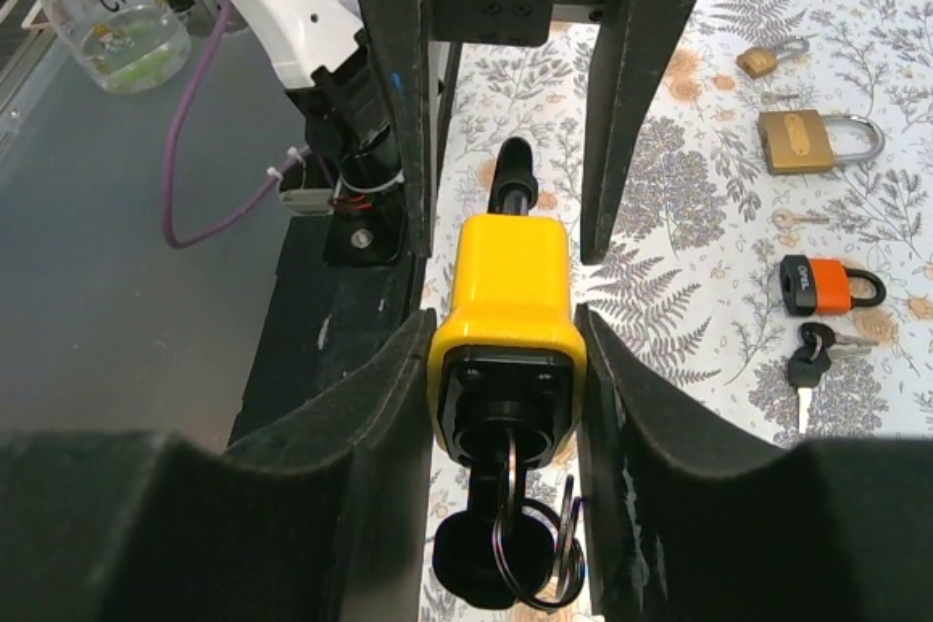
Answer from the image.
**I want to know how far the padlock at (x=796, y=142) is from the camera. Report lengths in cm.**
54.4 centimeters

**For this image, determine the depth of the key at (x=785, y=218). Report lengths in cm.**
52.2 centimeters

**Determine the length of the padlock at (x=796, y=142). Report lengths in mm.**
107 millimeters

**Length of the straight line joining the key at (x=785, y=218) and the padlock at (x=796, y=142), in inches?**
2.9 inches

